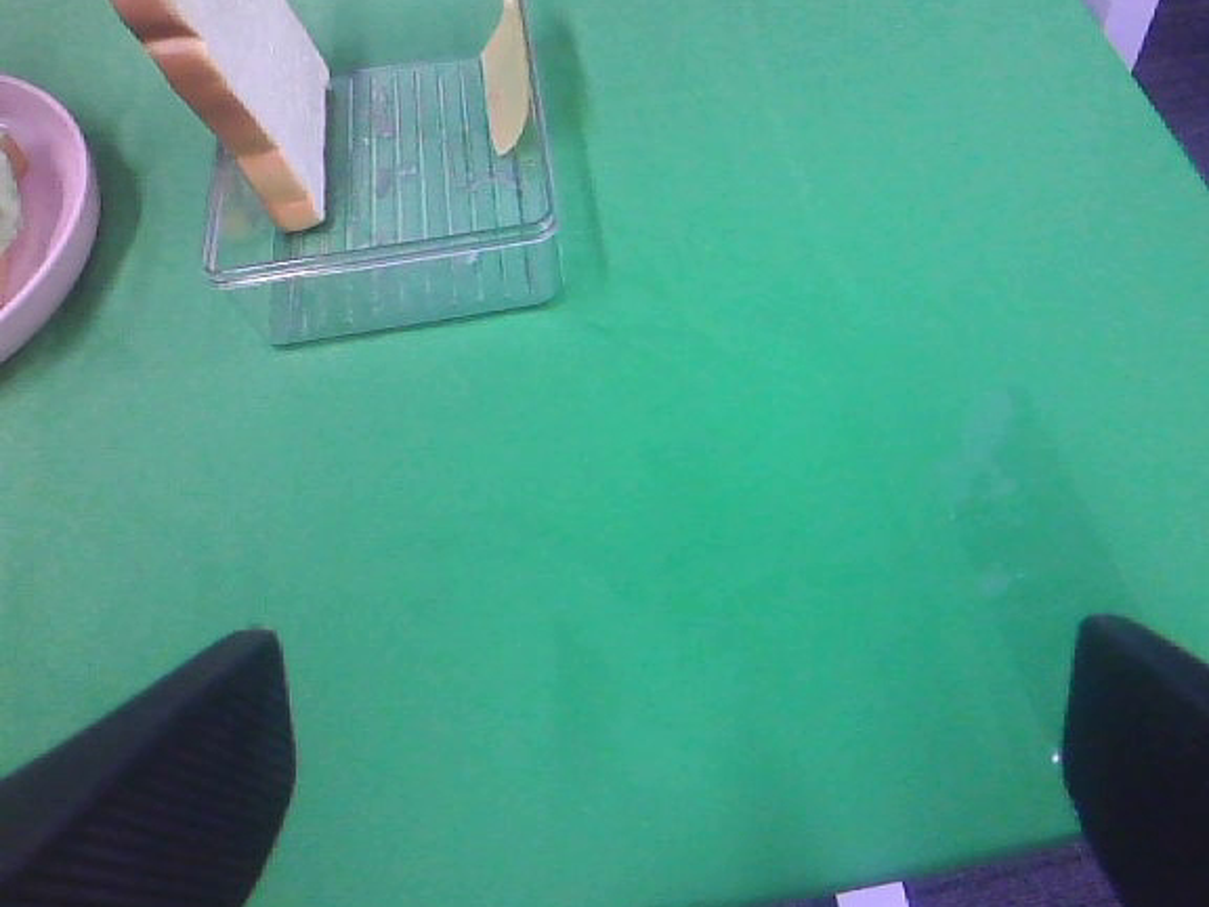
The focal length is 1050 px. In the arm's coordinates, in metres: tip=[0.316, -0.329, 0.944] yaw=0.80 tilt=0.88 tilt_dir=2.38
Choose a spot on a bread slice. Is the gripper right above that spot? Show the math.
Bread slice: at (213, 19)
Where the gripper would land: (667, 890)
Offset right in the picture ≈ -0.166 m
Offset up in the picture ≈ 0.292 m
Picture right, in the arm's axes = (cos(yaw), sin(yaw)) = (cos(0.80), sin(0.80)) = (0.697, 0.717)
Picture up, in the arm's axes = (-sin(yaw), cos(yaw)) = (-0.717, 0.697)
Move = offset right * picture right + offset up * picture up = -0.166 * (0.697, 0.717) + 0.292 * (-0.717, 0.697) = (-0.325, 0.085) m
Target = tip + move = (0.316, -0.329) + (-0.325, 0.085) = (-0.009, -0.244) m
Length of the move = sqrt((-0.325)^2 + 0.085^2) = 0.336 m
Lined up (within 0.02 m)? 0.336 >= 0.02, so no
